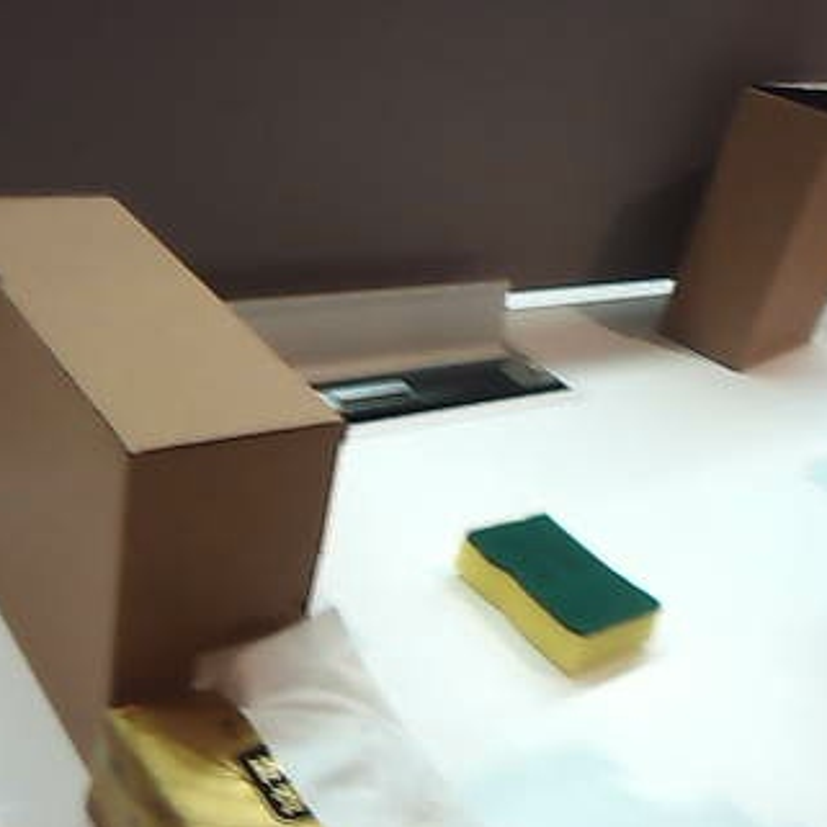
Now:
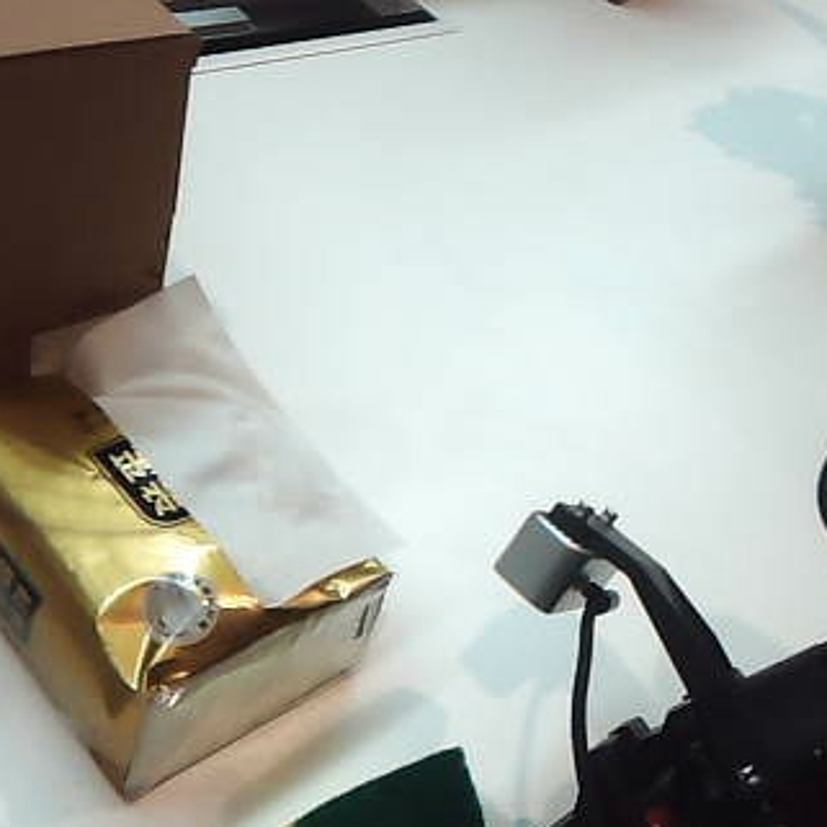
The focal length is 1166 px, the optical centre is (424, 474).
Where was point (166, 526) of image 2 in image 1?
[291, 824]
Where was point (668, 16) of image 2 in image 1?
[789, 381]
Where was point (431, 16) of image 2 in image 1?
[566, 386]
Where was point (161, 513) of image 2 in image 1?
[288, 812]
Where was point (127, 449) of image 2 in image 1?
[265, 754]
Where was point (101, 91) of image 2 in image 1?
[265, 463]
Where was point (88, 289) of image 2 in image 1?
[245, 618]
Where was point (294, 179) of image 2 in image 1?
[435, 524]
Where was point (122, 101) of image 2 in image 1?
[281, 471]
